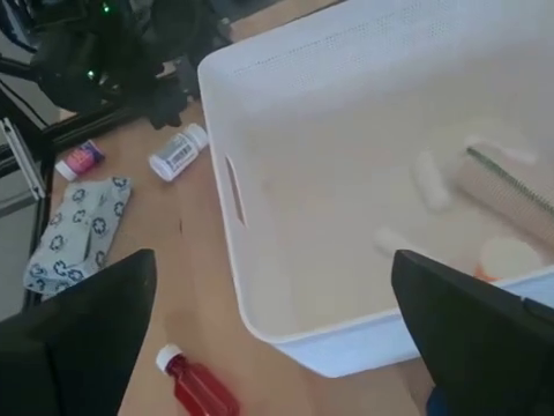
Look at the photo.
Operator: distance from camera to the orange-red bottle? Answer in a sentence.
Robot: It's about 38.0 cm away.
Operator: What horizontal-and-vertical displacement aligns the gripper with the orange-red bottle? Tell me briefly.
Robot: 5.1 cm left and 26.1 cm down in the gripper frame.
